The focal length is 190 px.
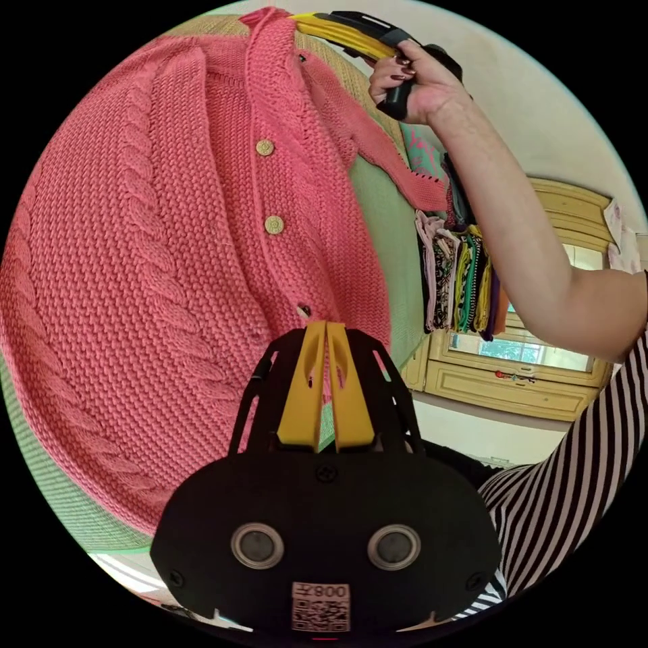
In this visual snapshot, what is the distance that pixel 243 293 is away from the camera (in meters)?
0.135

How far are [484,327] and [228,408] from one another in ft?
2.085

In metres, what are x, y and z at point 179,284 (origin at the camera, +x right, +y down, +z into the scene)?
(-0.097, -0.030, 0.102)

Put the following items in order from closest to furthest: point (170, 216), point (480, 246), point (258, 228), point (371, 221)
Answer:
point (170, 216), point (258, 228), point (371, 221), point (480, 246)

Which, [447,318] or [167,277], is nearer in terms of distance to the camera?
[167,277]

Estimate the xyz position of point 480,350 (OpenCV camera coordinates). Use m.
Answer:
(1.023, 0.138, 1.014)

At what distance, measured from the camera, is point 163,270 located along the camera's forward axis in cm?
9.3

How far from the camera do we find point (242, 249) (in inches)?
5.13

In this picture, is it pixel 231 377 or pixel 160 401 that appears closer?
pixel 160 401

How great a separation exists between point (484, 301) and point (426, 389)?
3.443 ft

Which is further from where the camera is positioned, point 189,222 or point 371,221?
point 371,221

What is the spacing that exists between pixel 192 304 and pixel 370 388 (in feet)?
0.402

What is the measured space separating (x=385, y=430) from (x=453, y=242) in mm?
584

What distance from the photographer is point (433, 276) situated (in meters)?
0.478

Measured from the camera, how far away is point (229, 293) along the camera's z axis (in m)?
0.127

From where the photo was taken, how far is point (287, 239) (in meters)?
0.145

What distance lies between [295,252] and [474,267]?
53.3 cm

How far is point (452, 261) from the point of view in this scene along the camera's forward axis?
1.478 feet

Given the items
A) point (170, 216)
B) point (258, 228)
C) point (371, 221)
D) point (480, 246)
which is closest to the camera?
point (170, 216)

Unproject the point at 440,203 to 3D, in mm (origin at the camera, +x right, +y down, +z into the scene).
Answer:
(314, -346, 398)

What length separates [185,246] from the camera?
99mm

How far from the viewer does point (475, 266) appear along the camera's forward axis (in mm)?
419
